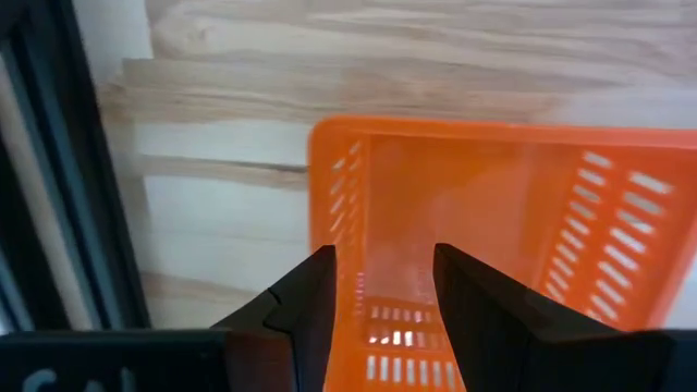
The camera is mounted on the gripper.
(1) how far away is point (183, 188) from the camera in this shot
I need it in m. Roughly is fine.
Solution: ~0.18 meters
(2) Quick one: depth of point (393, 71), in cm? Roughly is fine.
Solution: ~15 centimeters
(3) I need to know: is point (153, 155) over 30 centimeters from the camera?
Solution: no
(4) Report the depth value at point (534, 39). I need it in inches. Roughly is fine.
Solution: ~5 inches
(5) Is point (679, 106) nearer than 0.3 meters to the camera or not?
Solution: yes
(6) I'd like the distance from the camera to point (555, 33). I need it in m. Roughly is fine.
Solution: ~0.14 meters
